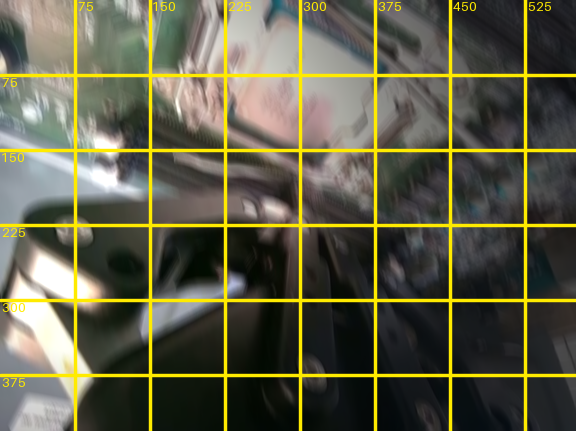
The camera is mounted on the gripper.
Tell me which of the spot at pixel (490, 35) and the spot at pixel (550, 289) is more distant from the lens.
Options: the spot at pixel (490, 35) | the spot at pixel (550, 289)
the spot at pixel (550, 289)

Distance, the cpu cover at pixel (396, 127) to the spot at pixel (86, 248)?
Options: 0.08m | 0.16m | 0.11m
0.11m

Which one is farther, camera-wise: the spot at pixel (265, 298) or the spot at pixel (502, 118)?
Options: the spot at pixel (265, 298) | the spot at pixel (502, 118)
the spot at pixel (502, 118)

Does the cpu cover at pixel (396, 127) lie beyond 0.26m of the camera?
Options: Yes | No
No

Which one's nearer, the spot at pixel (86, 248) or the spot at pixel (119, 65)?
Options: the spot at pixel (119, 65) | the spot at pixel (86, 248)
the spot at pixel (86, 248)

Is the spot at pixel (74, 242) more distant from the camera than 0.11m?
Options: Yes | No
No

